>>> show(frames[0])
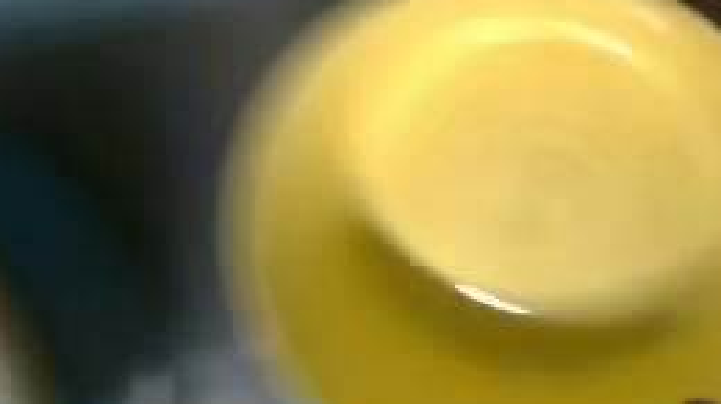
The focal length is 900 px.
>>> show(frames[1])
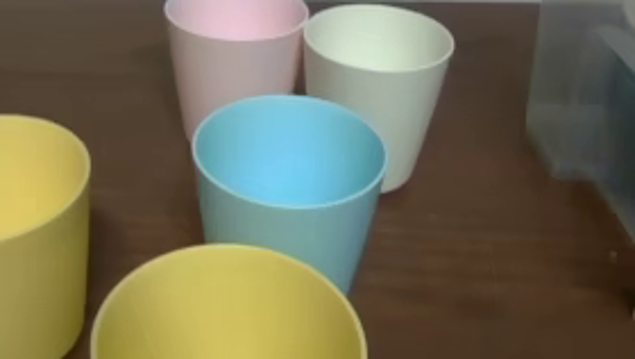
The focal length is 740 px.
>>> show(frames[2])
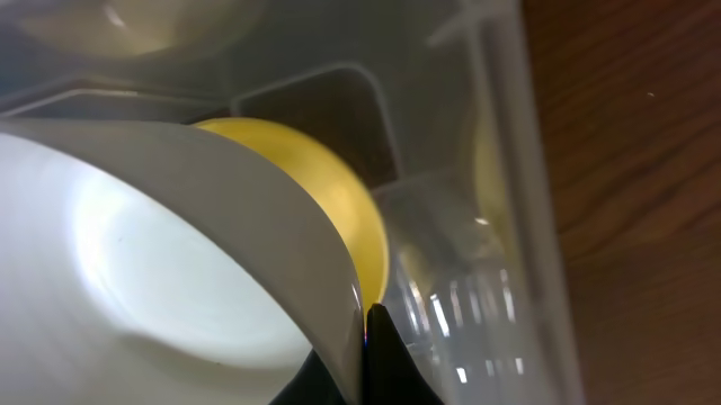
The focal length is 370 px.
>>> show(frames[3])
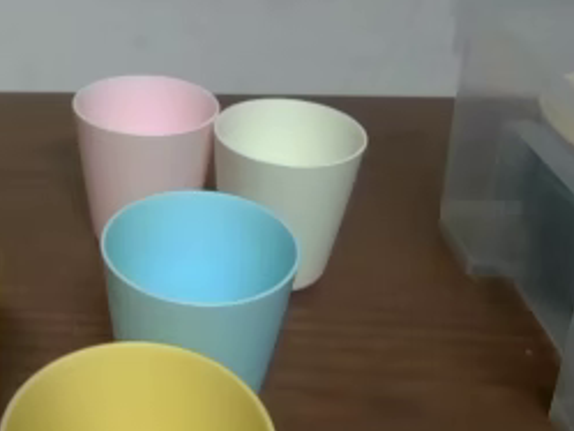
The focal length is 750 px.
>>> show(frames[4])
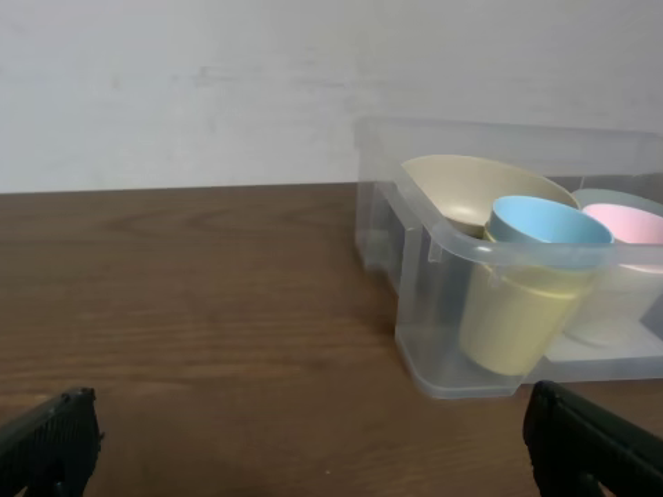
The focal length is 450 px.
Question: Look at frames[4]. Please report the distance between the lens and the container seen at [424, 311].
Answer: Maybe 31.1 cm.

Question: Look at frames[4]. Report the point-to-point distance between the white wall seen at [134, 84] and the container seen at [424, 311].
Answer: Close to 42.4 cm.

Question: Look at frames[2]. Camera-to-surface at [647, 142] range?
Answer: That's 19.6 cm.

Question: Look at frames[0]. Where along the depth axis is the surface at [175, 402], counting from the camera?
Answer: I'd say 29.1 cm.

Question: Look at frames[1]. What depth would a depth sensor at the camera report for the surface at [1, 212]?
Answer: It's about 29.5 cm away.

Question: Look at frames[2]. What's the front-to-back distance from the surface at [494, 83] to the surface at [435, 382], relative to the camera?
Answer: 4.2 cm farther.

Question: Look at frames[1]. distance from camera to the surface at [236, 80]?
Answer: 36.3 cm, roughly.

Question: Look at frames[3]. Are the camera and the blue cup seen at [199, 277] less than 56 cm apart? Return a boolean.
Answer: true

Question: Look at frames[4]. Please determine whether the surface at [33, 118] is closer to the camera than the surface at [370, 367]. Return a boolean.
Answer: false

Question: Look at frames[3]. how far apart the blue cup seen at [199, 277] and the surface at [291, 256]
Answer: That's roughly 5.4 cm.

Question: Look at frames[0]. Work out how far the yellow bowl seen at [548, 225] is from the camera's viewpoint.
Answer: Looks like 23.9 cm.

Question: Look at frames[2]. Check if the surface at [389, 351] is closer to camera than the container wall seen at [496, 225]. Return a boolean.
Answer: true

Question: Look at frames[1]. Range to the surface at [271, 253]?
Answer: Roughly 23.4 cm from the viewpoint.

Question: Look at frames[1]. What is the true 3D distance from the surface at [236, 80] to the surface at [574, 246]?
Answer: approx 19.0 cm

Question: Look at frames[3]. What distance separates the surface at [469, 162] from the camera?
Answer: Depth: 42.5 cm.

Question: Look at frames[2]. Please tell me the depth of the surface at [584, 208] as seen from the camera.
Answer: 20.5 cm.

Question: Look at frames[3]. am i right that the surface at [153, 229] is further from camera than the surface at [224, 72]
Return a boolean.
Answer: false

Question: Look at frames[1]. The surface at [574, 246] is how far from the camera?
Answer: Looks like 38.4 cm.

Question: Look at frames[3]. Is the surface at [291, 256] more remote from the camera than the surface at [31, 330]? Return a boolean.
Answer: false

